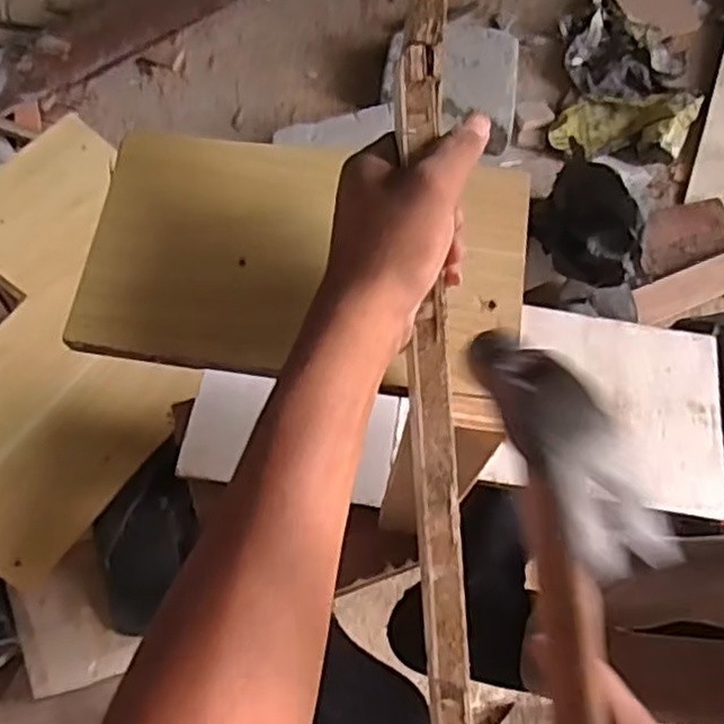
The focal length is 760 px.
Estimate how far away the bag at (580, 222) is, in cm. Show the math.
Endpoints: (573, 139), (573, 280)
True size ≈ 18.5 cm
Size in the image = 280 - 139 = 141 px
Depth = focal length × true size / size in the image = 760 × 18.5 / 141 = 99.7 cm
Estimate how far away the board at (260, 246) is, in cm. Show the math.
Endpoints: (90, 246), (523, 293)
True size ≈ 25.5 cm
Size in the image = √((523 - 90)² + (293 - 246)²) = 436 px
Depth = focal length × true size / size in the image = 760 × 25.5 / 436 = 44.4 cm
